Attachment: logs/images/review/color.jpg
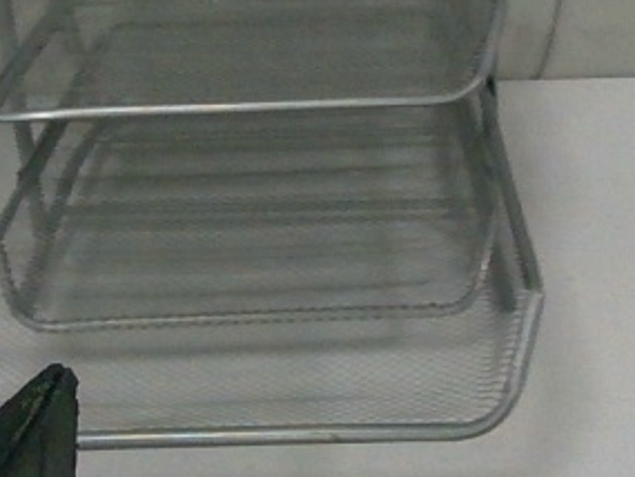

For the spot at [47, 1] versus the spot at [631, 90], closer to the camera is the spot at [47, 1].
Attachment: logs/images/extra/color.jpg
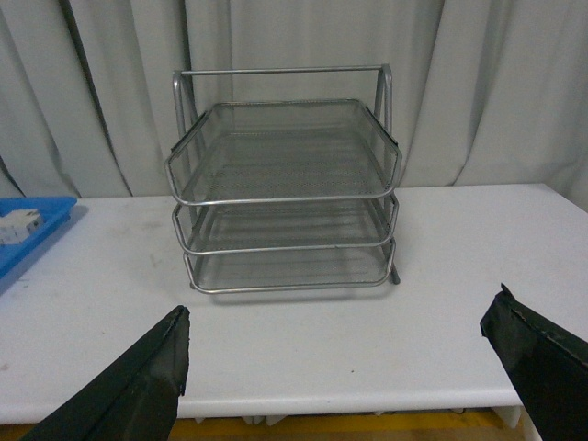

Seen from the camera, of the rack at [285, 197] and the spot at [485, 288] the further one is the spot at [485, 288].
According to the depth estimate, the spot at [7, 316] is 48 centimetres from the camera.
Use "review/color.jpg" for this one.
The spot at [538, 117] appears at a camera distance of 71 centimetres.
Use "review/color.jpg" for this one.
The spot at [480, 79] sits 38 centimetres from the camera.
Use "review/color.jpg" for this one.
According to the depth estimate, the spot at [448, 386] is 34 centimetres from the camera.
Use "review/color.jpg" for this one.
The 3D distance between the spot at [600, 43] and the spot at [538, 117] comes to 9 centimetres.
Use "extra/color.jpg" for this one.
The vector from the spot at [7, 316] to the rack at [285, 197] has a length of 41 centimetres.
